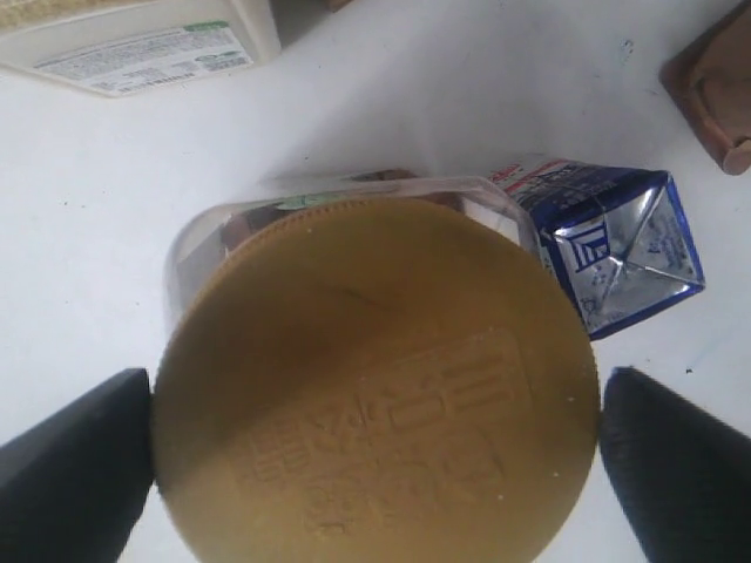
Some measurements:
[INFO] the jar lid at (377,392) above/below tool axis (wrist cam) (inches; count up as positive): +0.4
